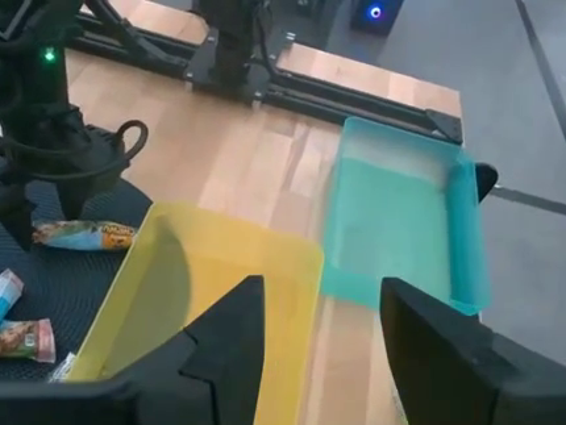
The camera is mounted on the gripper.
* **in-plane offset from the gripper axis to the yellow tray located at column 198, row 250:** 11.1 cm to the left; 13.1 cm down
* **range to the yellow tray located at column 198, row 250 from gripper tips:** 39.5 cm
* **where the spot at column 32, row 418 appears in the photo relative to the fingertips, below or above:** below
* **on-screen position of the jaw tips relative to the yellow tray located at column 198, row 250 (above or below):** below
